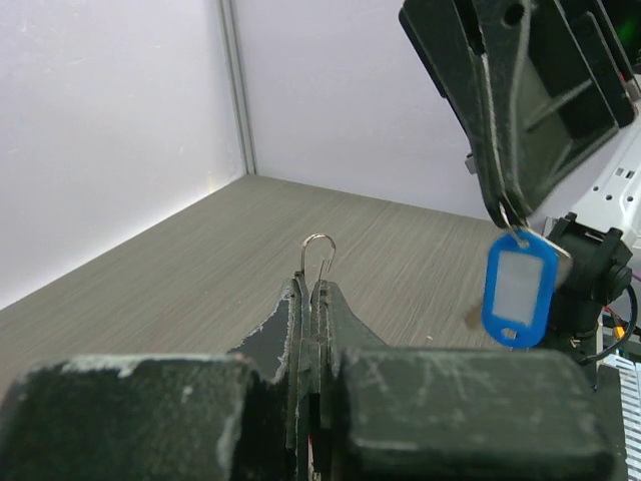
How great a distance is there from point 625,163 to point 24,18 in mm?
822

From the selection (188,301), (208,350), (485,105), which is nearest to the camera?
(485,105)

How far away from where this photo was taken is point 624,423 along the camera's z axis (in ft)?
1.290

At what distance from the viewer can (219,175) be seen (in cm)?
99.3

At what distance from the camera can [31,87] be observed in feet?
1.980

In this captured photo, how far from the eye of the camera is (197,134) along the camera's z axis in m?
0.902

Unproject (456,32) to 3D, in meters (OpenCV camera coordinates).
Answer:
(0.058, -0.091, 0.168)

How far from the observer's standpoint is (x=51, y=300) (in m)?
0.626

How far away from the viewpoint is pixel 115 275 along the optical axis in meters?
0.675

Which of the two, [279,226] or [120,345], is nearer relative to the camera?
[120,345]

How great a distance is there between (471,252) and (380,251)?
6.15 inches

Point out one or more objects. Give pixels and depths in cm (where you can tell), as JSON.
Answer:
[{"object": "blue tag", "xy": [519, 286], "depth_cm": 13.8}, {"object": "keyring", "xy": [317, 256]}]

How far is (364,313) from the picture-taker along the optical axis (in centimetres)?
56.1

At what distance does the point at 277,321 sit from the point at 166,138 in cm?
83.6

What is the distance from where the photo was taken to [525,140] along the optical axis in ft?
0.464

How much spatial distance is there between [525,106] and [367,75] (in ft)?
2.300

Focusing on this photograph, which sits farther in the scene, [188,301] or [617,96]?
[188,301]

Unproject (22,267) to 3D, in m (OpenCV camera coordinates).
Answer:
(-0.497, 0.040, 0.647)
